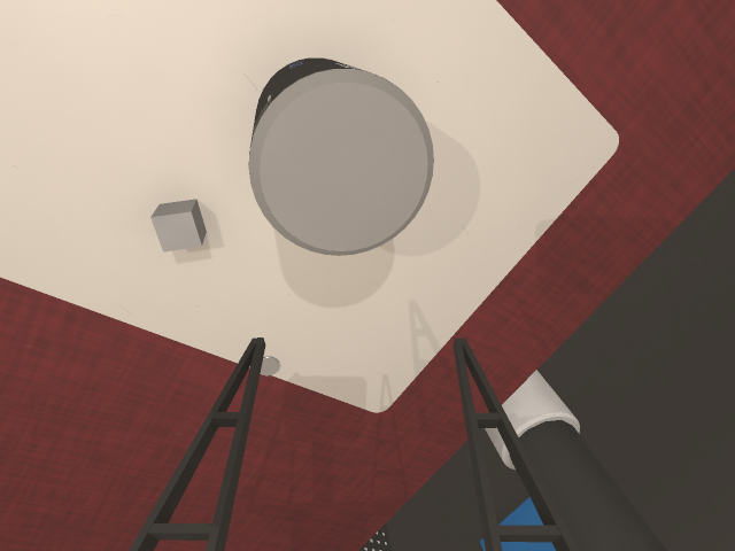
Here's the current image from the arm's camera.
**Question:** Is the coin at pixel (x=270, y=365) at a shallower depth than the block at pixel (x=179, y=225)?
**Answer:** Nope

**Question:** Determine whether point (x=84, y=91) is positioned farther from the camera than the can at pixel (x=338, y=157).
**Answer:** Yep

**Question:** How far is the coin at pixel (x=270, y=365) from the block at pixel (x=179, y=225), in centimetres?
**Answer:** Roughly 14.1 centimetres in a straight line.

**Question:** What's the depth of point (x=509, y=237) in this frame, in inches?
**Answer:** Roughly 12.8 inches.

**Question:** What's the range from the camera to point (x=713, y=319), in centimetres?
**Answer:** The camera is 166.6 centimetres from point (x=713, y=319).

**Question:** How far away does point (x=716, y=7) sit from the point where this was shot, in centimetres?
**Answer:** I'd estimate 27.1 centimetres.

